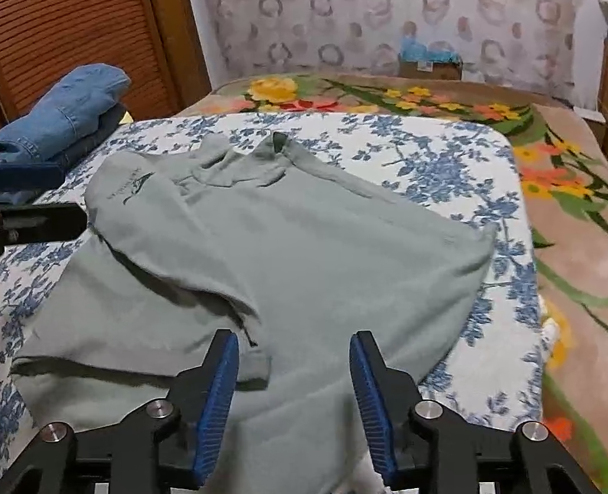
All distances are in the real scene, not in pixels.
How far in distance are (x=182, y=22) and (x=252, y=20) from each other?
0.436 meters

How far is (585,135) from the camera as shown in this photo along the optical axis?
0.939m

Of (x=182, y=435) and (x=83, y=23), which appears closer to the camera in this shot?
(x=182, y=435)

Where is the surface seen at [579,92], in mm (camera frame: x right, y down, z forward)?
(1536, -858, 1511)

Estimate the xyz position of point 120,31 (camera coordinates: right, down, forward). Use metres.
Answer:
(-0.612, -0.734, 0.993)

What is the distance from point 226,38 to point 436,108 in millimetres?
1620

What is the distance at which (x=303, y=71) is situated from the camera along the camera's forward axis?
2.081 m

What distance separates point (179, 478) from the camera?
0.212 ft

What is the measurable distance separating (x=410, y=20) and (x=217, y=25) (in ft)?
3.906

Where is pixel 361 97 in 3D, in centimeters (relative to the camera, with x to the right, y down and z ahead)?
(19.7, -50.3, 118.1)

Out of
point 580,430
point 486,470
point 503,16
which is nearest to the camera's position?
point 486,470

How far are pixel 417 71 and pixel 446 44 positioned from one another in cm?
31.8

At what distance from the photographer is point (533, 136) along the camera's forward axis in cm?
90.5

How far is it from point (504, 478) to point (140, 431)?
0.274 ft

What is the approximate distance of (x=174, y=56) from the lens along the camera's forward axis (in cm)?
127.3

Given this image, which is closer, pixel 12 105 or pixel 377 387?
pixel 377 387

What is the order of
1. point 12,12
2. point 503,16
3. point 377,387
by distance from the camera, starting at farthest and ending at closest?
point 503,16
point 12,12
point 377,387

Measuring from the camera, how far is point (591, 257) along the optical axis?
20.15 inches

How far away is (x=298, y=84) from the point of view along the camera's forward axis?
1.342 m

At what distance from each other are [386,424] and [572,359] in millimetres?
464

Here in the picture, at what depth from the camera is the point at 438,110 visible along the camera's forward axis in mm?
1073

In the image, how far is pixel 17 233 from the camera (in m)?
0.125

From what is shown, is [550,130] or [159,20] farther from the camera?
[159,20]
